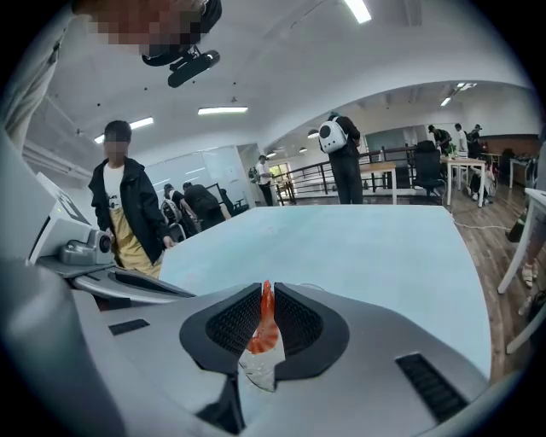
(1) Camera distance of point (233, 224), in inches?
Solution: About 31.3 inches.
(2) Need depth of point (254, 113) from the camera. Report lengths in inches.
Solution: It's 135.5 inches away.
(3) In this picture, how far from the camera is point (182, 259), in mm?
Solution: Its depth is about 506 millimetres.
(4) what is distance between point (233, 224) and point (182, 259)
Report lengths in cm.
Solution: Around 36.0 centimetres, point to point.
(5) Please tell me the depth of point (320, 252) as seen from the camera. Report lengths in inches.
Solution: Close to 12.2 inches.
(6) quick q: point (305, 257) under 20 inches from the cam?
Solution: yes
